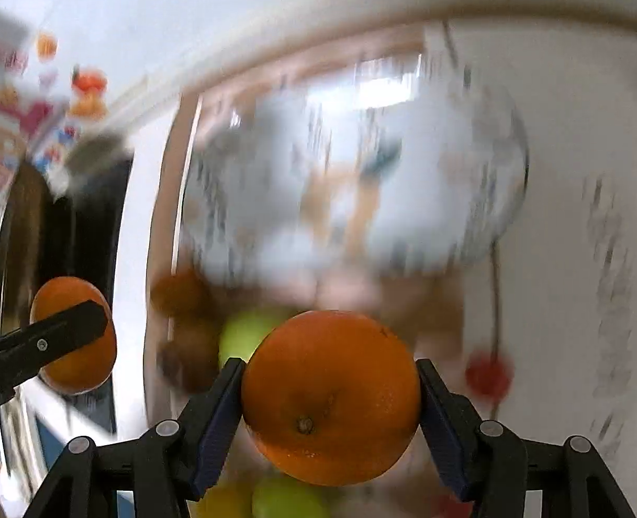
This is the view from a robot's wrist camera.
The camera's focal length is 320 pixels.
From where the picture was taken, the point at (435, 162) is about 0.20m away.
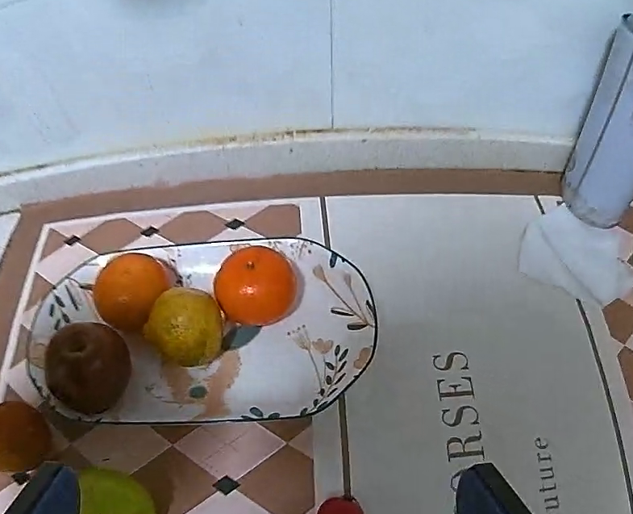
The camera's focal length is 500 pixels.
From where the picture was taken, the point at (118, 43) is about 0.38m away.
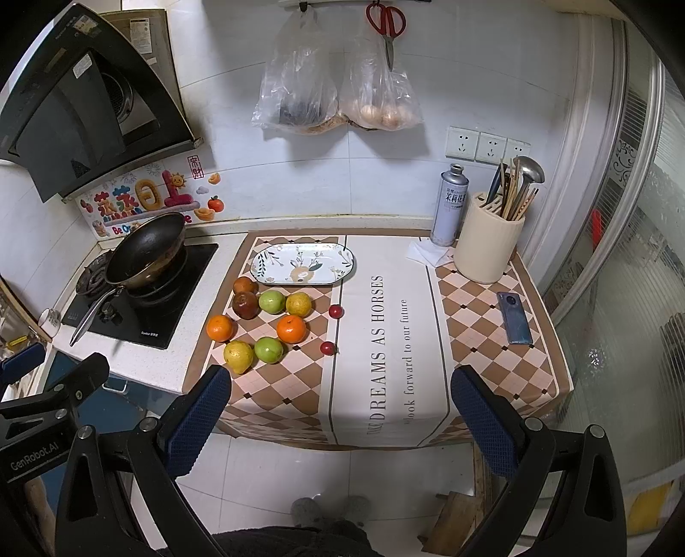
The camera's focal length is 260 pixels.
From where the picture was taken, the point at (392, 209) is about 0.77m away.
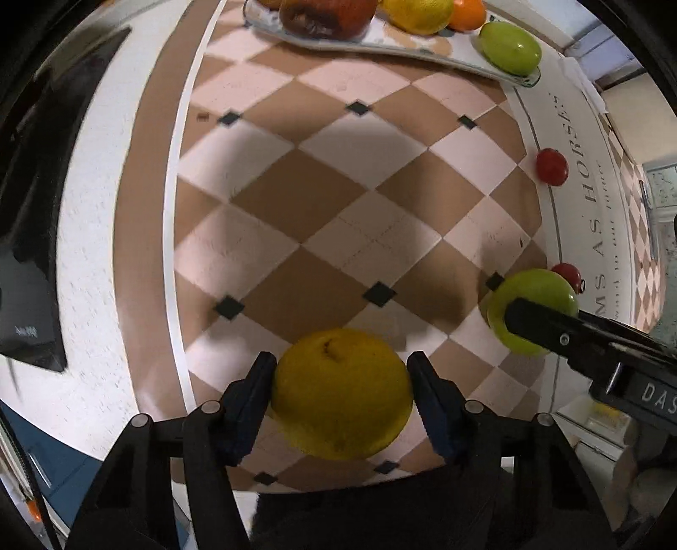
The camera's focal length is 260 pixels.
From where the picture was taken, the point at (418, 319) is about 0.15m away.
